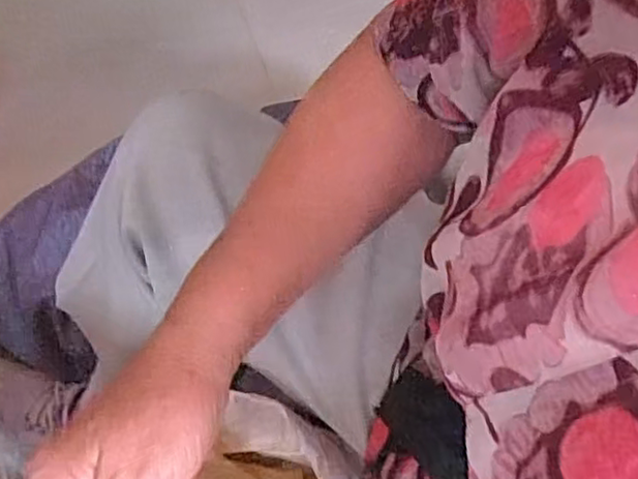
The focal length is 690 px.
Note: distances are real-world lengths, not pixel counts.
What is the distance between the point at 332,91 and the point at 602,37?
0.14 m

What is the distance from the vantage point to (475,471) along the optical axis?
0.878 ft

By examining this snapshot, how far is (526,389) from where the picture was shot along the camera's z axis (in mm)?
253

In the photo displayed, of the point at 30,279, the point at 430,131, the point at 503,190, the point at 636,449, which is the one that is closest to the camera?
the point at 636,449

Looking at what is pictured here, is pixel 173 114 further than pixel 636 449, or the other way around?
pixel 173 114

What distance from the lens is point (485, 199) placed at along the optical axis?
0.995 ft

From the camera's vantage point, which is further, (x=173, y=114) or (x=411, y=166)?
(x=173, y=114)

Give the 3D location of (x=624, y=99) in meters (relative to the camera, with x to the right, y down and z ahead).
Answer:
(0.106, -0.049, 0.250)

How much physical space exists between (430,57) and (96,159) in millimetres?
528

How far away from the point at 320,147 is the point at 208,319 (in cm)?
10.3

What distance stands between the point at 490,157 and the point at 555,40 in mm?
63

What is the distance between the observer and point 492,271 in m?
0.27

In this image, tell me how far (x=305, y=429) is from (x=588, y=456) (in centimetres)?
28.7

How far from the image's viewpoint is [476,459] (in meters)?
0.27

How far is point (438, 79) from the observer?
0.32m

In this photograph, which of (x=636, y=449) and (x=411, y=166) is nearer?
(x=636, y=449)

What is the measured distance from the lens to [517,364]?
25.6 centimetres

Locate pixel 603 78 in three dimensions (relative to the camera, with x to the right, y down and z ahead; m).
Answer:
(0.103, -0.060, 0.260)

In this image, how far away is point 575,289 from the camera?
232mm

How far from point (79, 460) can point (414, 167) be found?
211 millimetres

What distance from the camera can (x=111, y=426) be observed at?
0.885ft

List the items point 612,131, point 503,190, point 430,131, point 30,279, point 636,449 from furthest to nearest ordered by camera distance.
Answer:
1. point 30,279
2. point 430,131
3. point 503,190
4. point 612,131
5. point 636,449

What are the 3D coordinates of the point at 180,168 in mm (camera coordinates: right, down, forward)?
(-97, -50, 470)
